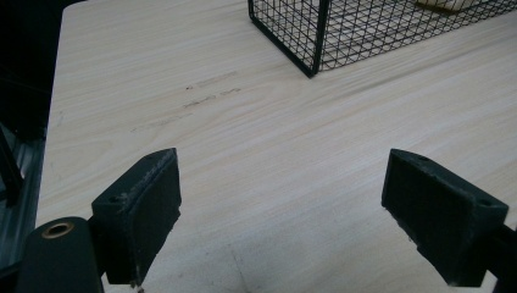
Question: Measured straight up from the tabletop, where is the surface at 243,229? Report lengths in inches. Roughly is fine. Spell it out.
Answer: zero inches

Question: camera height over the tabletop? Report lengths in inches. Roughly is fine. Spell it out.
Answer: six inches

